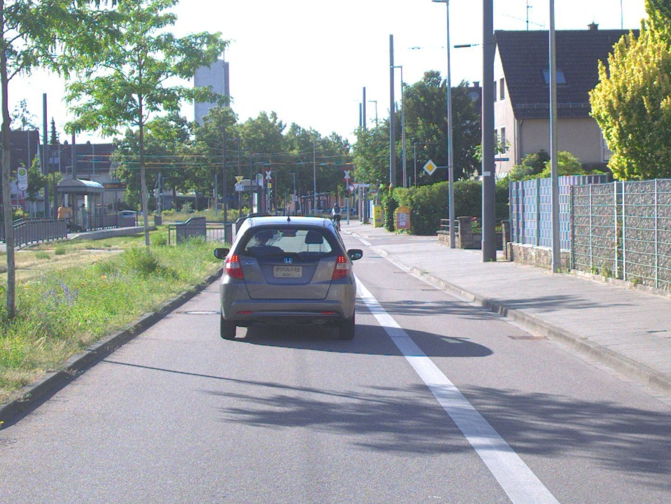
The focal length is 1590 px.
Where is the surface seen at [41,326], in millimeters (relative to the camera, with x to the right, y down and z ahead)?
(-3104, 783, 16801)

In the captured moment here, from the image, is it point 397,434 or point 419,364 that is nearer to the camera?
point 397,434

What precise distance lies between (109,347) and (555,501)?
9356 millimetres

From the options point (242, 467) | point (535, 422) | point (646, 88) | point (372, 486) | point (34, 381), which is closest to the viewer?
point (372, 486)

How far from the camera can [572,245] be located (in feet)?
112

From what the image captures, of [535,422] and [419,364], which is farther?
[419,364]

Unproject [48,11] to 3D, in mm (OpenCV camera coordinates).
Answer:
(-3038, -2530, 16840)

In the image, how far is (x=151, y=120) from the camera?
32.8 m

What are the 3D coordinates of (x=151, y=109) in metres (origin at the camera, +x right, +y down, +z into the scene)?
(-3.67, -2.81, 31.70)

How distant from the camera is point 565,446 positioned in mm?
11058

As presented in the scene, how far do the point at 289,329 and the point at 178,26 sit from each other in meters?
14.4

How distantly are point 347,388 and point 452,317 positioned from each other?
1001cm

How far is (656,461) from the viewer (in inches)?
411

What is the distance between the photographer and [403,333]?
68.0 ft

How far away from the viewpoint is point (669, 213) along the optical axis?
2602 cm

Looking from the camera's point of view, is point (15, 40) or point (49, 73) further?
point (49, 73)

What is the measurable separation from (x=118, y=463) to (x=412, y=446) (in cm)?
208

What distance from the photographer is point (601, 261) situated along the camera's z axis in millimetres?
32308

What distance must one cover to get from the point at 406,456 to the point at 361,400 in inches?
114

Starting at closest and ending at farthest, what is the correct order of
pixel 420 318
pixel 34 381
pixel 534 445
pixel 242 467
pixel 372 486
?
1. pixel 372 486
2. pixel 242 467
3. pixel 534 445
4. pixel 34 381
5. pixel 420 318

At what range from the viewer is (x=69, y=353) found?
15.7 m

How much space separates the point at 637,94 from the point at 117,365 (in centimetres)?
1756

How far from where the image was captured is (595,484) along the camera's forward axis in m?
9.49
